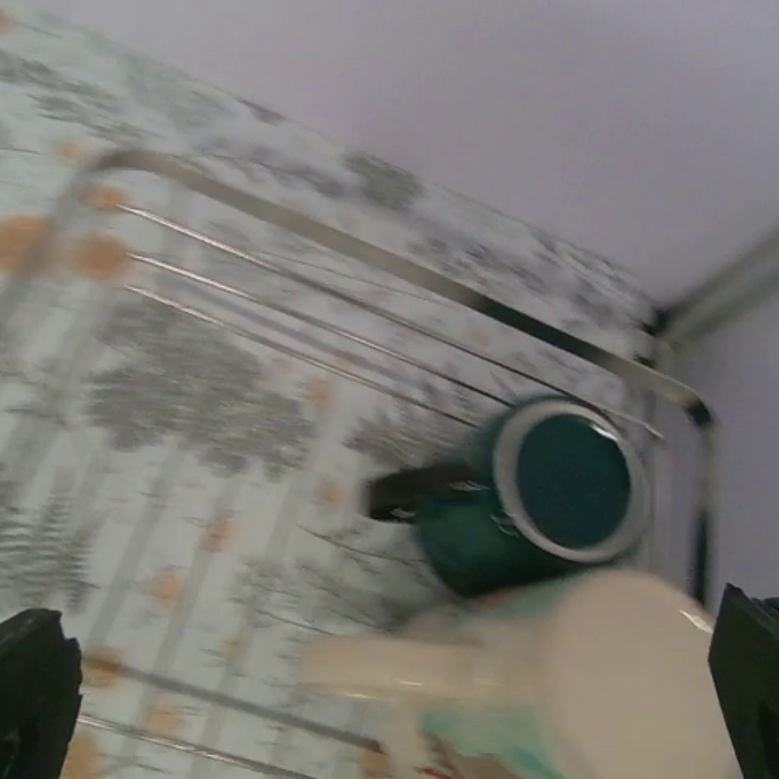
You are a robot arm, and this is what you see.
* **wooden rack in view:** no
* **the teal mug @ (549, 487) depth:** 29.2 centimetres
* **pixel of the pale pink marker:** no pale pink marker in this image
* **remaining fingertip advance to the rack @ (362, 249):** 36.2 centimetres
